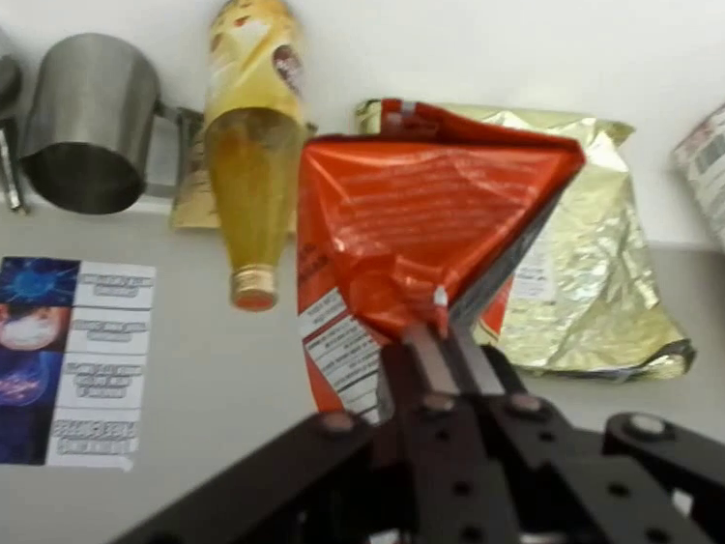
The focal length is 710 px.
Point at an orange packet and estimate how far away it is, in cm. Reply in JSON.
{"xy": [430, 195], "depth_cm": 16.0}
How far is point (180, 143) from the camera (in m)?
0.647
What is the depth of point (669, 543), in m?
0.088
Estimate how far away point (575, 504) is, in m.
0.099
